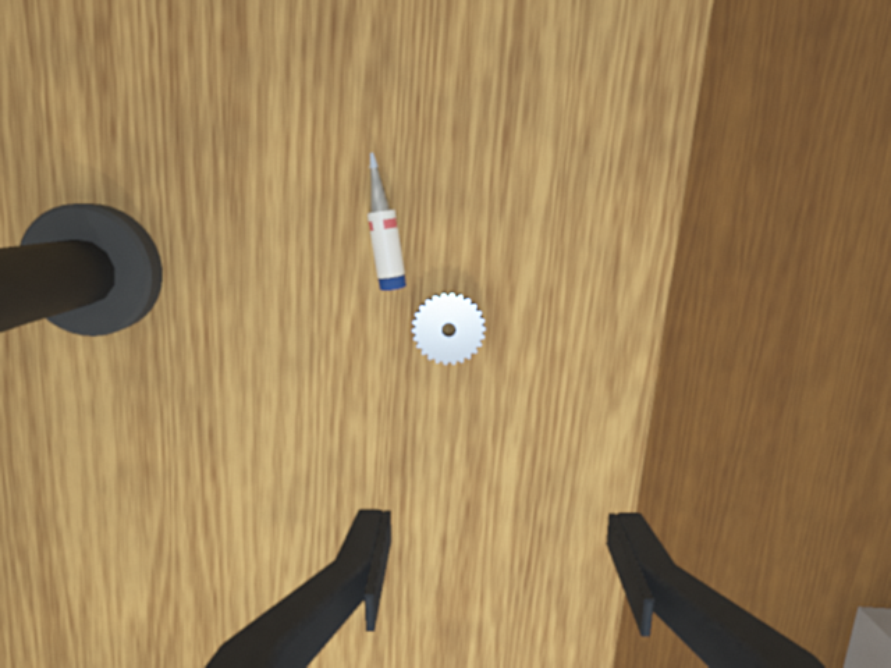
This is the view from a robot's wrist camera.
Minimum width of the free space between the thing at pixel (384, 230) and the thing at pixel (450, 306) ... 0.017 m
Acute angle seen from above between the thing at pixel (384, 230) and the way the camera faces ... 7 deg
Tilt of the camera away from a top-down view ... 12 deg
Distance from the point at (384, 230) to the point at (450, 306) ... 0.068 m
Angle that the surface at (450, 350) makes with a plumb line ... 90 deg
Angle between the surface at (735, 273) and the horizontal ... 0 deg
